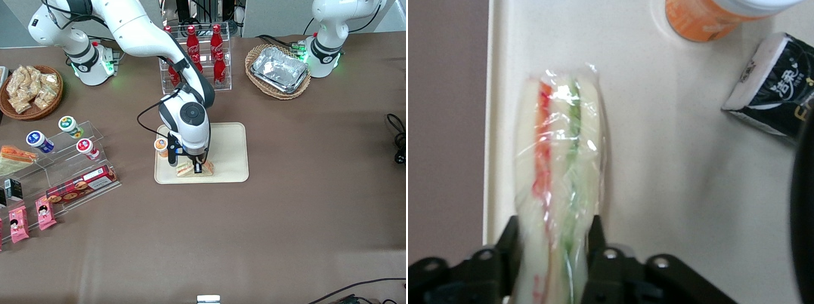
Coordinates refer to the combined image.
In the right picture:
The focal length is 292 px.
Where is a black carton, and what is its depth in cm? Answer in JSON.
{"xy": [775, 87], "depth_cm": 16.7}
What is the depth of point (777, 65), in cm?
16.6
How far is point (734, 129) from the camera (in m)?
0.199
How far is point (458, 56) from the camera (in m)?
0.208
